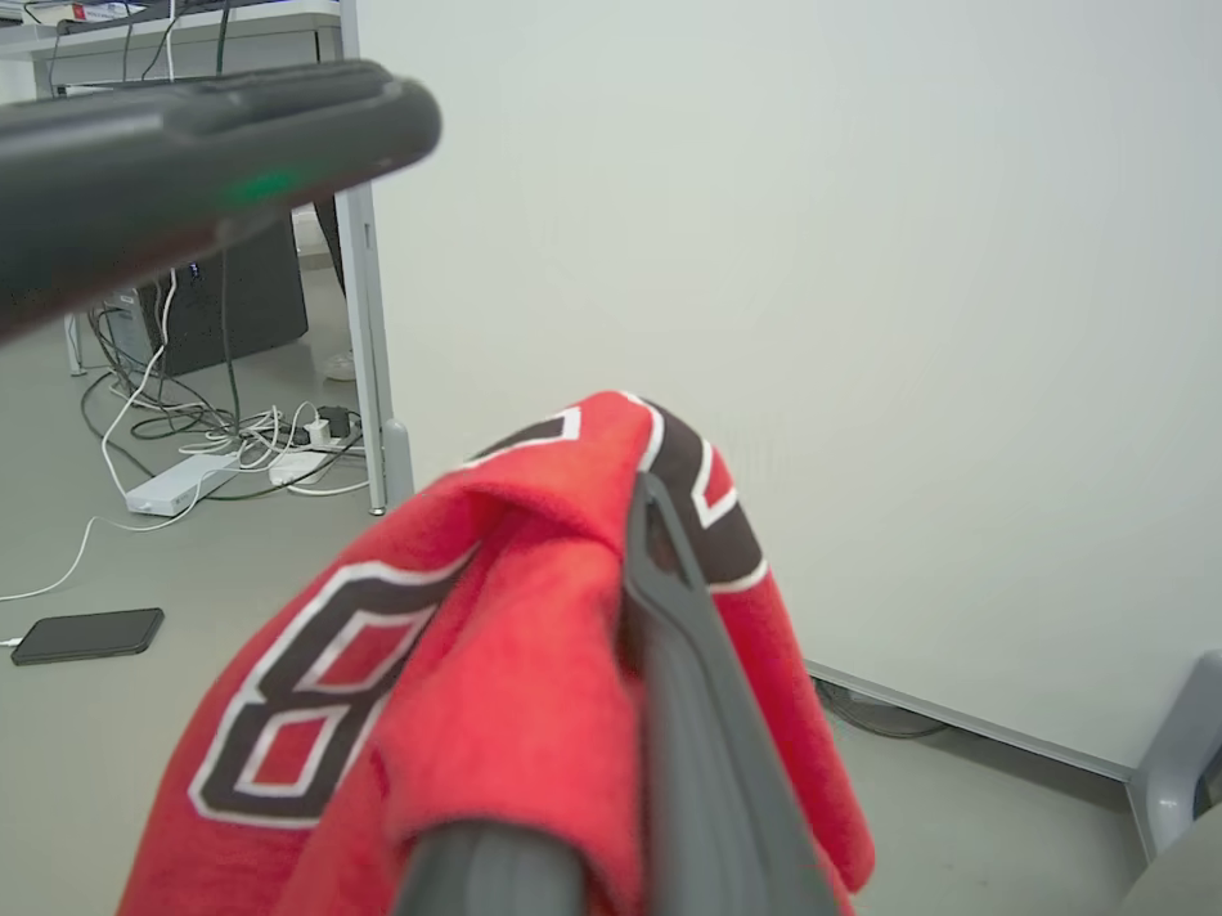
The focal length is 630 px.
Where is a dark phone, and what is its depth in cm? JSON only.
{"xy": [64, 638], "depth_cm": 80.7}
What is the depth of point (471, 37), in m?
0.625
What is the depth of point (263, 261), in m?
1.928
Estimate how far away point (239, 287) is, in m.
1.866
